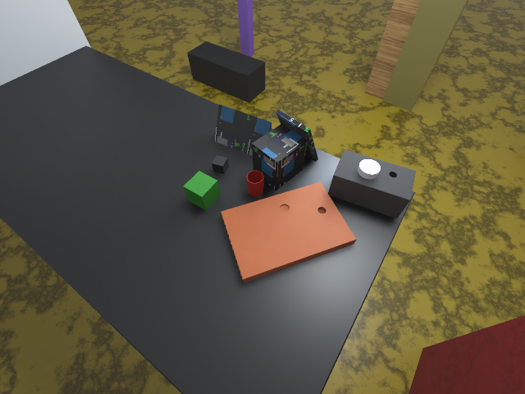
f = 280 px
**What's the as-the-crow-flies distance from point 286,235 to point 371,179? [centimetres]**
19 centimeters.

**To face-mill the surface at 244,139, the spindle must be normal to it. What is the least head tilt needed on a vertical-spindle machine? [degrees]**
64 degrees.

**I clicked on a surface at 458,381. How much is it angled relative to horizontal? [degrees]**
90 degrees.

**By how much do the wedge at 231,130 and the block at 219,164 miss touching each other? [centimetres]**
5 centimeters.

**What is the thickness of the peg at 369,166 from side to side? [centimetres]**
4 centimeters.

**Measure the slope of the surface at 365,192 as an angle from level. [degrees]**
90 degrees.

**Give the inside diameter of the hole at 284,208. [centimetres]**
2 centimeters.

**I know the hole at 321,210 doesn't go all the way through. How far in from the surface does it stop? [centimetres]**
1 centimeter.

